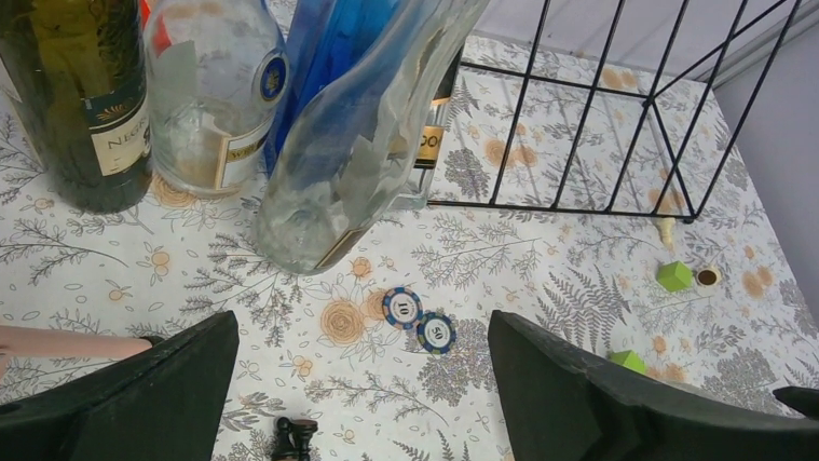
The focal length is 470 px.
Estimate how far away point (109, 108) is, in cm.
25.5
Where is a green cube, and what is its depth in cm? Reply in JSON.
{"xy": [674, 275], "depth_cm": 55.9}
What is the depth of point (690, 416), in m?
0.066
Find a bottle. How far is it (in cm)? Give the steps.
Pixel: (346, 157)
Edge pixels: (312, 100), (417, 149)
Size in the image = sqrt((417 - 312)^2 + (149 - 100)^2) = 116 px
Physical size ≈ 6.7 cm
Depth = focal length * physical size / size in the image = 470 * 6.7 / 116 = 27.1 cm
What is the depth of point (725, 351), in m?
0.579
